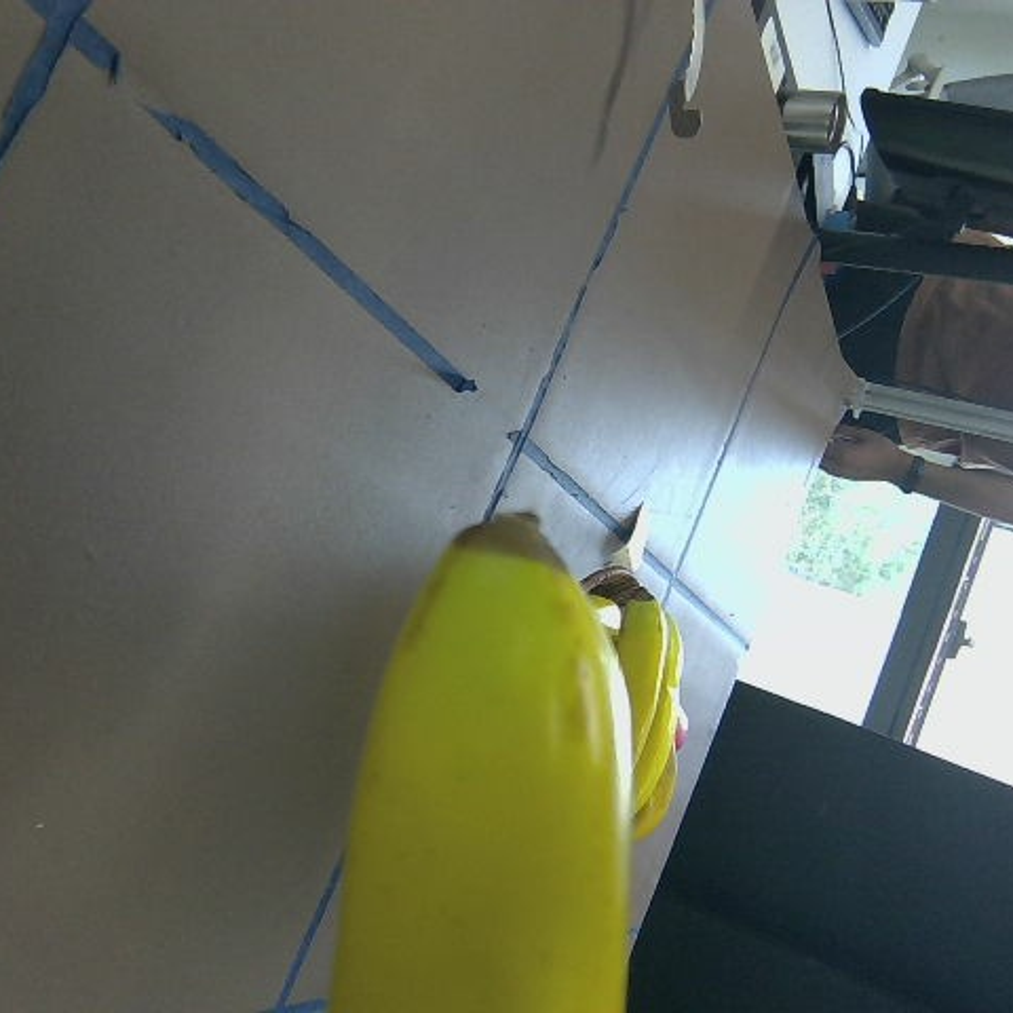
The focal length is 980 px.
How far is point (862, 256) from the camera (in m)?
1.184
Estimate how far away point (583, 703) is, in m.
0.121
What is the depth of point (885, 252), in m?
1.168
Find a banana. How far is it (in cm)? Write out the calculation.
Position in the image: (486, 864)
Opposite edges: (362, 763), (630, 770)
Span in the image = √((630 - 362)² + (770 - 763)²) = 268 px
True span ≈ 3.3 cm
Distance from the camera = focal length × true span / span in the image = 980 × 3.3 / 268 = 12.1 cm
